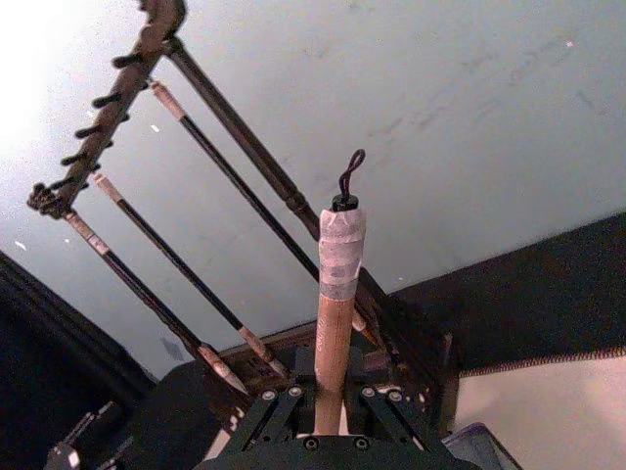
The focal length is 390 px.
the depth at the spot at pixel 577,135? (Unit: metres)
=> 0.323
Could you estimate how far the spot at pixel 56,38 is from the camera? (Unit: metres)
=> 0.494
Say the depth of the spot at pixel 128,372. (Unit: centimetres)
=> 100.1
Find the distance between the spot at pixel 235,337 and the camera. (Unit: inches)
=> 29.2
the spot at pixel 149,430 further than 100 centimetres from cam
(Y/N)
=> N.
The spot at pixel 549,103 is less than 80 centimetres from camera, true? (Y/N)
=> Y.
